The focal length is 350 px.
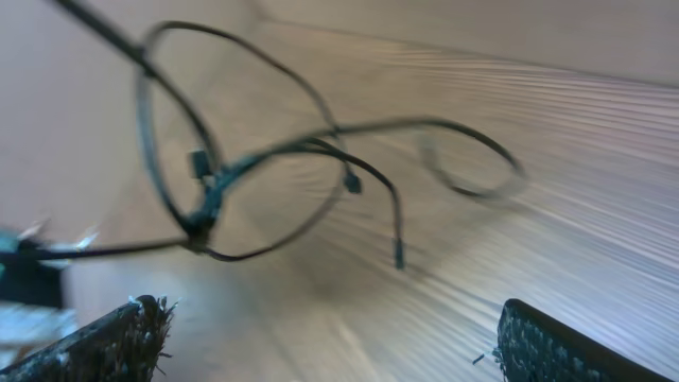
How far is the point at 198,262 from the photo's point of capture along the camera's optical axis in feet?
1.888

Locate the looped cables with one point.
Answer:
(275, 159)

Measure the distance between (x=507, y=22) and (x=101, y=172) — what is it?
887 mm

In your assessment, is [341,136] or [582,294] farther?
[341,136]

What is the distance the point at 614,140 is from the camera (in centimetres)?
32.3

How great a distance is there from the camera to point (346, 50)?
62.2 cm

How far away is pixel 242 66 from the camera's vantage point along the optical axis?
82.2 centimetres

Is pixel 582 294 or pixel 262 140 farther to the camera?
pixel 262 140

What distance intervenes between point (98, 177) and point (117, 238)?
166mm

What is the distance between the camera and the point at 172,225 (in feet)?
2.196

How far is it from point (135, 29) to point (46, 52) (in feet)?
0.561

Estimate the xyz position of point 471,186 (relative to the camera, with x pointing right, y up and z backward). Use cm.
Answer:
(14.9, 0.3, -38.0)

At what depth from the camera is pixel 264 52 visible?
792mm

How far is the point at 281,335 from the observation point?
16.66 inches

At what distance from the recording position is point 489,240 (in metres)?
0.344

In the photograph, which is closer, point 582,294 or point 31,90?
point 582,294

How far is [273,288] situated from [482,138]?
326mm

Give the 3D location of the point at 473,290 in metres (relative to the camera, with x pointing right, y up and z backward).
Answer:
(0.132, -0.097, -0.331)
